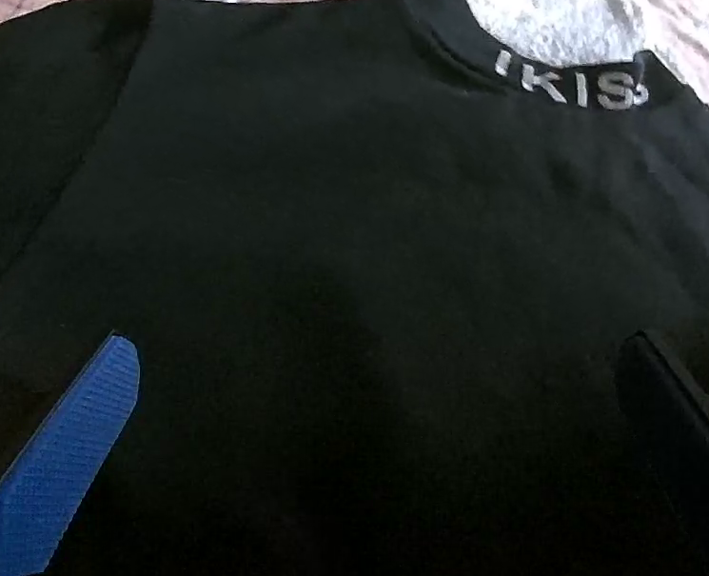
depth of the spot at 688,244: 22 centimeters
nearer of the spot at 50,39 and the spot at 588,9: the spot at 50,39
the spot at 169,173 depth estimate: 17 centimeters
